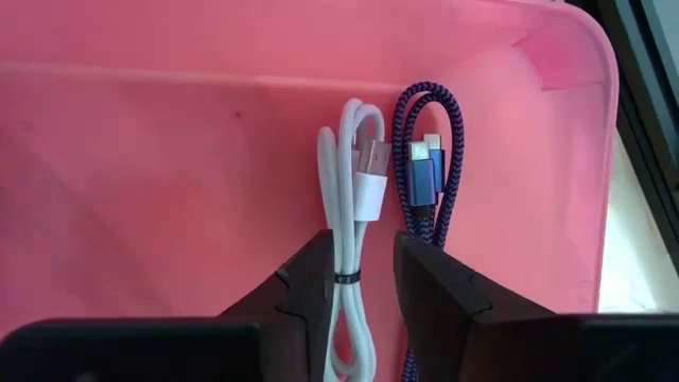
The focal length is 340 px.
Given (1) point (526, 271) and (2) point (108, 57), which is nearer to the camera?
(2) point (108, 57)

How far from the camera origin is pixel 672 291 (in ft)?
0.652

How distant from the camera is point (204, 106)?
0.124 m

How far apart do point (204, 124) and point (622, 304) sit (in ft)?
0.766

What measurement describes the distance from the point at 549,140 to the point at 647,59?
52mm

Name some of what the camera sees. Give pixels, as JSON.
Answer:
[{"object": "purple cable", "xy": [430, 159]}, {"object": "white cable", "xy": [355, 213]}]

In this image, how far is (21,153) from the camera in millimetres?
111

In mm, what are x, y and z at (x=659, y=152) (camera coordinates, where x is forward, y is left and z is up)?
(165, -156, 18)

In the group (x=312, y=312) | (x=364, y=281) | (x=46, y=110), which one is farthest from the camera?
(x=364, y=281)

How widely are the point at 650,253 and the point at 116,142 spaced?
0.267m

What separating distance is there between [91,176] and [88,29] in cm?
4.9

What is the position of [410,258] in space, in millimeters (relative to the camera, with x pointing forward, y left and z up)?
(85, -18, -17)

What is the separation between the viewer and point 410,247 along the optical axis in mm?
88

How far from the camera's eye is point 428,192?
5.28 inches

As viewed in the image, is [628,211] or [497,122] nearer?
[497,122]

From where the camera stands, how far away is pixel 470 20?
14.6cm

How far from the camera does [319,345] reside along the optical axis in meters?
0.077

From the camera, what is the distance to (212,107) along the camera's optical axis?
0.409 ft
